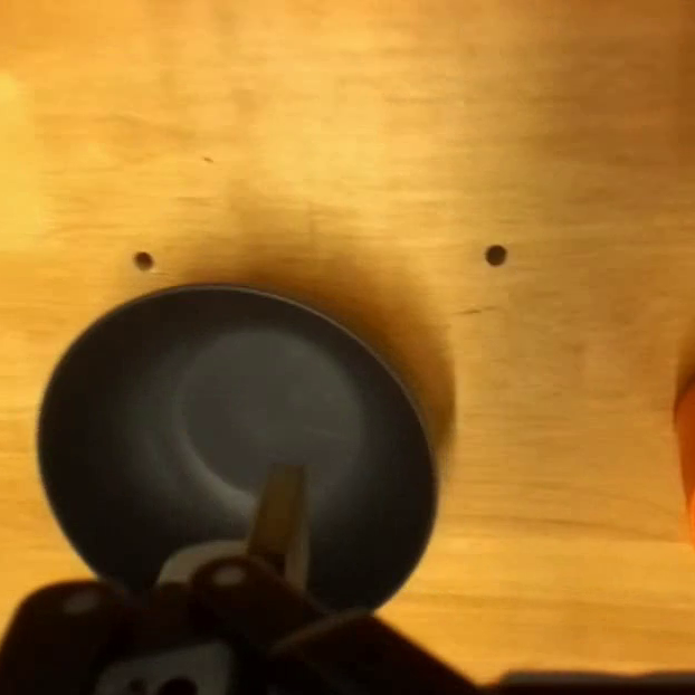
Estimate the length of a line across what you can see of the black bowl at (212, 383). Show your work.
Real span ≈ 16.9 cm
Edges: (39, 426), (433, 459)
Span in pixels = √((433 - 39)² + (459 - 426)²) = 395 px
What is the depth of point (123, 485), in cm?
39.7
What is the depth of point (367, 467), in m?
0.398
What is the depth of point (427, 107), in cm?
33.5
